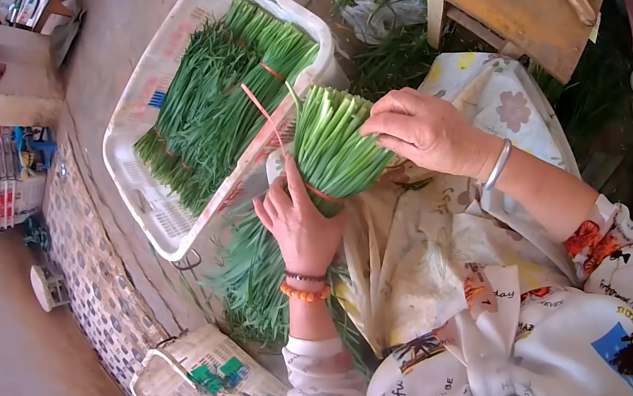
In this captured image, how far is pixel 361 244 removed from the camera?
43.3cm

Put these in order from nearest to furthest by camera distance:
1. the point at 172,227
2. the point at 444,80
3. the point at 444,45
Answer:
the point at 444,80 < the point at 444,45 < the point at 172,227

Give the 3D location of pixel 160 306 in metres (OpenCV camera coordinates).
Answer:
(-0.809, 0.572, 1.315)

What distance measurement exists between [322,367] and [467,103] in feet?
1.44

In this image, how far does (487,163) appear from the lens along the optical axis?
0.24m

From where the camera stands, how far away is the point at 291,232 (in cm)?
34.2

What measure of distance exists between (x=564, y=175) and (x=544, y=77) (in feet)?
1.89

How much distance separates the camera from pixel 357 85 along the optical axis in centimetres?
81.1

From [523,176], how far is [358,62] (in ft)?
2.31

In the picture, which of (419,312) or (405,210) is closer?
(419,312)

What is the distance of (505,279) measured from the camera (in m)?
0.23

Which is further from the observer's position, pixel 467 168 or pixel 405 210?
pixel 405 210

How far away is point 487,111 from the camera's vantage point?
396 millimetres

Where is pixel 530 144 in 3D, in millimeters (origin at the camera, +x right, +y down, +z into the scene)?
(295, -68, 328)

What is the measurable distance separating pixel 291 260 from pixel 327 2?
831mm

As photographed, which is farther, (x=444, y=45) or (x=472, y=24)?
(x=444, y=45)

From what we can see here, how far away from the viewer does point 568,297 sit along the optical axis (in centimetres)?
15.8

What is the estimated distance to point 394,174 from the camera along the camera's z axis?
47.2cm

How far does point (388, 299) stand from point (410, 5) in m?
0.77

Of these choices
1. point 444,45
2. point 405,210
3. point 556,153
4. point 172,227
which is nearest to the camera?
point 556,153

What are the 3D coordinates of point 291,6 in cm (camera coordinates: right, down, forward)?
(-5.6, -36.9, 49.2)

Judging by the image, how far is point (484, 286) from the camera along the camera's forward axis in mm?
237

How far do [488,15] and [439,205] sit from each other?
0.31 metres
